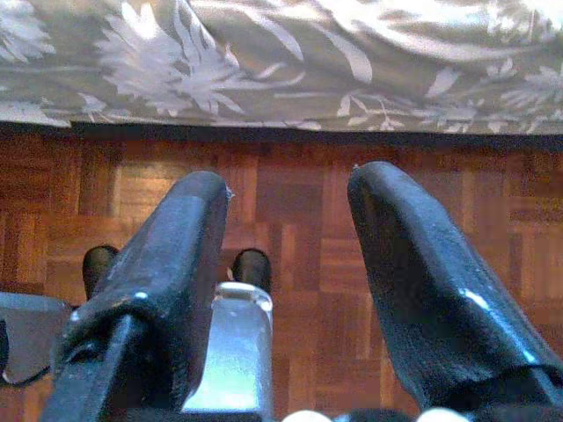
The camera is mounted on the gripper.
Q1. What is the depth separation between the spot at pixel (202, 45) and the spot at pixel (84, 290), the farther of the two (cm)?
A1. 32.1 cm.

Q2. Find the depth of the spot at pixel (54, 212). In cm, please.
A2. 66.2 cm.

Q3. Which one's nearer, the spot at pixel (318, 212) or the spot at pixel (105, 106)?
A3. The spot at pixel (105, 106).

